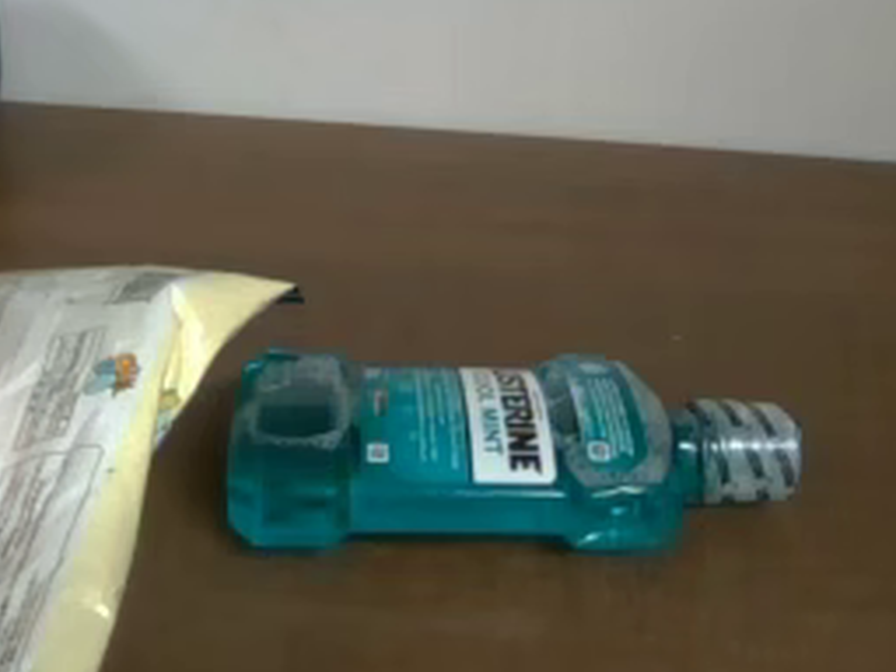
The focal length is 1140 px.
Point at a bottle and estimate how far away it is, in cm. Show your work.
Position in the image: (495, 453)
Endpoints: (232, 449), (799, 455)
Span in pixels = sqrt((799 - 232)^2 + (455 - 449)^2) = 567 px
Real span: about 17.4 cm
Distance from the camera = focal length * real span / span in pixels = 1140 * 17.4 / 567 = 35.0 cm
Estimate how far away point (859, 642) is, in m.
0.32
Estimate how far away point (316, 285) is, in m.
0.48
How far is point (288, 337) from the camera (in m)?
0.44
